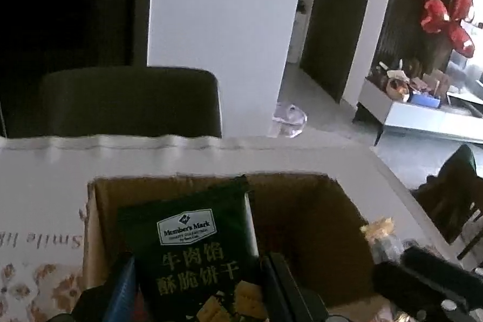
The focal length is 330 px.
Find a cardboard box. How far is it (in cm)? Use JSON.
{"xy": [304, 215], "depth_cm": 34.7}
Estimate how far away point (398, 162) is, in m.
2.055
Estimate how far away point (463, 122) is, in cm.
219.6
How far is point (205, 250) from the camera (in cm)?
11.5
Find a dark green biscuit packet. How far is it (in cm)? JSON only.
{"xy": [192, 247], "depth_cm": 11.5}
